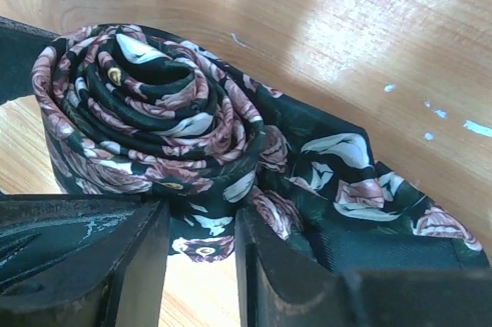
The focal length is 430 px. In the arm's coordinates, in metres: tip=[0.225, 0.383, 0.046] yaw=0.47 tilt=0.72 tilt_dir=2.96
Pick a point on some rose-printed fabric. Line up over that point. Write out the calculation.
Rose-printed fabric: pixel (169, 128)
Spot straight below the gripper: (199, 207)
Offset right in the image ≈ -0.001 m
Offset up in the image ≈ 0.033 m
Image right, in the arm's axes = (cos(yaw), sin(yaw)) = (cos(0.47), sin(0.47)) = (0.892, 0.453)
Image up, in the arm's axes = (-sin(yaw), cos(yaw)) = (-0.453, 0.892)
Move = offset right × image right + offset up × image up = -0.001 × (0.892, 0.453) + 0.033 × (-0.453, 0.892) = (-0.016, 0.029) m
Goal = tip + move = (0.225, 0.383) + (-0.016, 0.029) = (0.209, 0.412) m
Length of the move = √((-0.016)² + 0.029²) = 0.033 m
Lined up before moving (within 0.02 m)? 0.033 ≥ 0.02, so no
